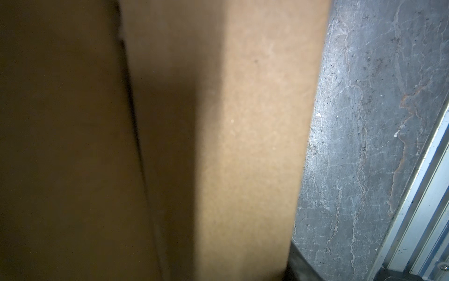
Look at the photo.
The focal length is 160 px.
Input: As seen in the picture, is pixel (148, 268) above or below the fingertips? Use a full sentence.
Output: Pixel (148, 268) appears below the fingertips in the picture.
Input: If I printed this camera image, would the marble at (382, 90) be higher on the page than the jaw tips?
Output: Yes.
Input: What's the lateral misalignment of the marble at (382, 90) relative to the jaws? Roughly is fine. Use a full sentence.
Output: I need to move sideways to line up with the marble at (382, 90), and the move is 18 centimetres to the right.
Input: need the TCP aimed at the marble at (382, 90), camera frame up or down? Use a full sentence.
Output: For the fingers to point right at the marble at (382, 90), the wrist-cam view says move up.
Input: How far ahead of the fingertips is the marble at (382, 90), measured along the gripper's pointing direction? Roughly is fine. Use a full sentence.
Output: Ignoring sideways offset, the marble at (382, 90) is ahead of the fingertips along the gripper's axis by 12 centimetres.
